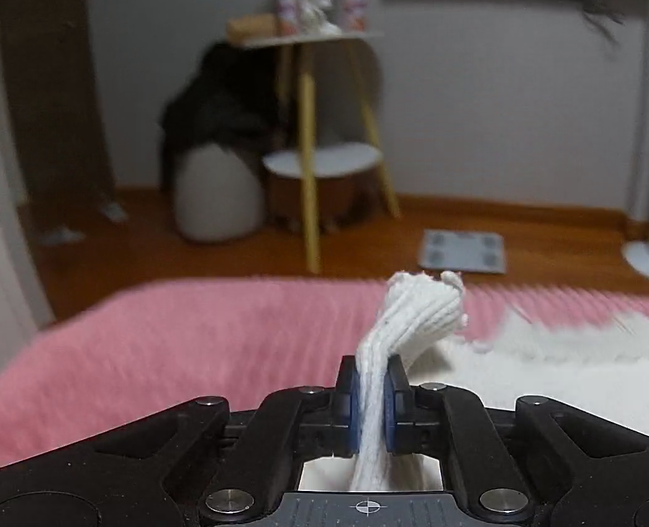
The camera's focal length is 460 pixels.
[INFO] dist the pink bedspread near (129, 372) to the bathroom scale near (464, 251) (metres): 1.27
[INFO] camera proximity the pink bedspread near (129, 372) vs the bathroom scale near (464, 251): pink bedspread
[INFO] est. distance the point at (536, 98) to the point at (497, 223) (metres): 0.47
[INFO] deeper object, the point at (30, 234) vs the point at (301, 270): point at (30, 234)
[INFO] viewer distance to the point at (554, 6) (metres): 1.23
[INFO] distance the point at (377, 248) to the point at (30, 234) (metres): 1.71
